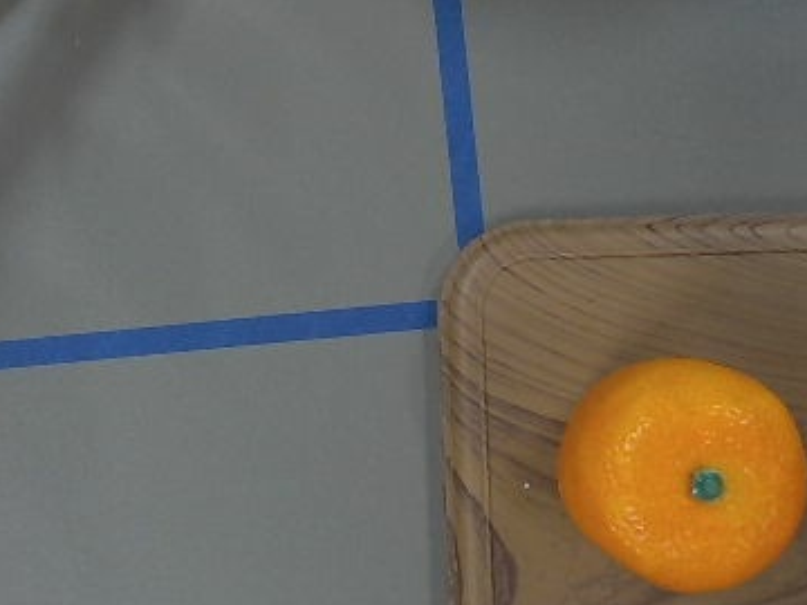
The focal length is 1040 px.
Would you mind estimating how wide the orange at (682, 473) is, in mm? Somewhere near 71mm.
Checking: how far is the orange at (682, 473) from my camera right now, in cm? About 29.8cm.
